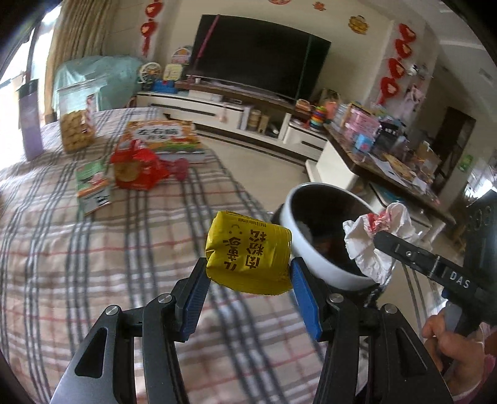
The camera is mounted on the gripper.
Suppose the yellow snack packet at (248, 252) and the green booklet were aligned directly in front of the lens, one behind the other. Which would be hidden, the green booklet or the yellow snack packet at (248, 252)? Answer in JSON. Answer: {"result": "the green booklet"}
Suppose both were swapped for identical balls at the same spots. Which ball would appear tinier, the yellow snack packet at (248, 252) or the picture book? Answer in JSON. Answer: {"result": "the picture book"}
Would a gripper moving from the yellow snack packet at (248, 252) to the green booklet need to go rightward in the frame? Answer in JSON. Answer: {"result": "no"}
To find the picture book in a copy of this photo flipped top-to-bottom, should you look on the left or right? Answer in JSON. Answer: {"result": "left"}
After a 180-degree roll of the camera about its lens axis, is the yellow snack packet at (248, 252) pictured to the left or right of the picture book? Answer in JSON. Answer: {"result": "left"}
